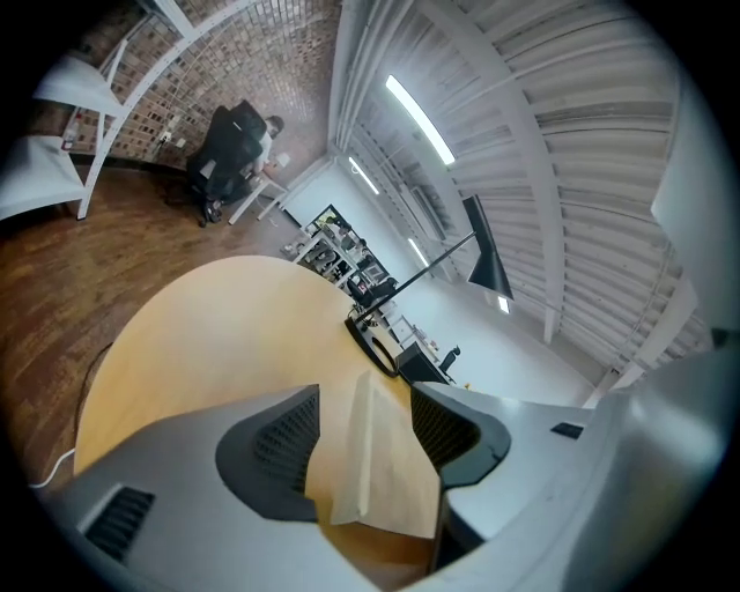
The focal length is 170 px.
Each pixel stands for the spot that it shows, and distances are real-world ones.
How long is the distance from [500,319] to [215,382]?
4682mm

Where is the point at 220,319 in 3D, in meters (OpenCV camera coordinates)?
(-0.146, 0.025, 0.139)

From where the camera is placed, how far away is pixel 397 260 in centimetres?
532.8

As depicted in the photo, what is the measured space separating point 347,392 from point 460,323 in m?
4.651

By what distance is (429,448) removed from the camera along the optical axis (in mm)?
83

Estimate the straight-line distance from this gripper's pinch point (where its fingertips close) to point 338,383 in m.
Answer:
0.153

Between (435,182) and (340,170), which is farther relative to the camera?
(340,170)

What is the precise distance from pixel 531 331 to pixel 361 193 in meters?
5.579

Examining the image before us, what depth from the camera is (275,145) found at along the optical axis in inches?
90.98

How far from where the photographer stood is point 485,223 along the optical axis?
398 mm

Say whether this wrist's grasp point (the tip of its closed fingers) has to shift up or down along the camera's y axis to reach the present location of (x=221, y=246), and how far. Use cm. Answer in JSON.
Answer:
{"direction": "up", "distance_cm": 52.5}

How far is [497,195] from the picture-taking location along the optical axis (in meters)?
2.022

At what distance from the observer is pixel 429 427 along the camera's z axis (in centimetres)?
8.6

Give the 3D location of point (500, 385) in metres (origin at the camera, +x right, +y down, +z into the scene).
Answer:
(2.495, 1.765, 2.668)

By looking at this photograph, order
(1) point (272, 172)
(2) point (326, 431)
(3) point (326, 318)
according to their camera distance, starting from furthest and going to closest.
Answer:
(1) point (272, 172)
(3) point (326, 318)
(2) point (326, 431)

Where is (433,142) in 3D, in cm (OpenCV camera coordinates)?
(72.7, -174.4, 157.7)

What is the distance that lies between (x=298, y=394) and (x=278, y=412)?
0.075ft

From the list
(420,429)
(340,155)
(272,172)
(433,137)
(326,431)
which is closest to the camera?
(420,429)

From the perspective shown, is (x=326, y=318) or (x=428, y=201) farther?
(x=428, y=201)

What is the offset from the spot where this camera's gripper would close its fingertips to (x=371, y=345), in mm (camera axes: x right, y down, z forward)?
(-3, 78, 324)

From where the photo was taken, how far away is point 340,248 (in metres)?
2.624

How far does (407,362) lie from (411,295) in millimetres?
5196

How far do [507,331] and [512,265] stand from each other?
1.500 metres

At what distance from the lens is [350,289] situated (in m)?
3.141

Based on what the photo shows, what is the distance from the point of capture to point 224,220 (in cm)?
171.3

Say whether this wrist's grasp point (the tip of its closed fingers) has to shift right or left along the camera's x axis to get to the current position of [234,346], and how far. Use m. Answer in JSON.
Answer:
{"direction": "left", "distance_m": 0.134}

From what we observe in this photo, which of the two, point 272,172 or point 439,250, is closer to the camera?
point 272,172
